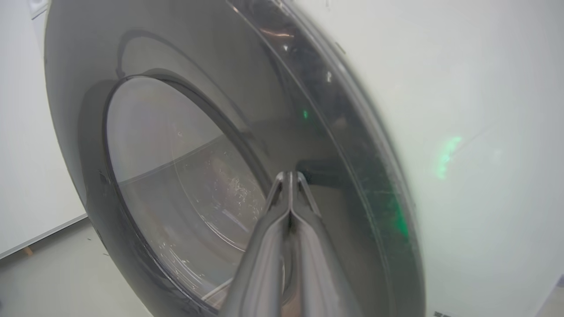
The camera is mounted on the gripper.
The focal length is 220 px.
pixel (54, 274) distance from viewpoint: 25 inches.
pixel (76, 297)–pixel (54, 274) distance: 6 inches.
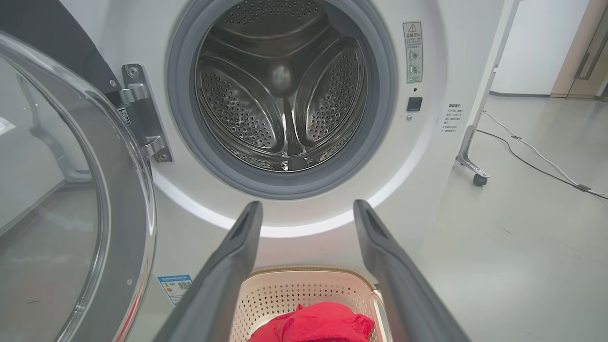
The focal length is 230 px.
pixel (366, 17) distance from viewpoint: 11 inches.
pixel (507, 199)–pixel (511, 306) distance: 21 inches.
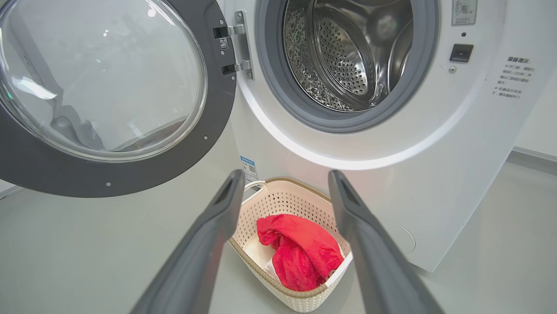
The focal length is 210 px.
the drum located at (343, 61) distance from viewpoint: 27 inches.
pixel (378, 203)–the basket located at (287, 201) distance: 9 inches.
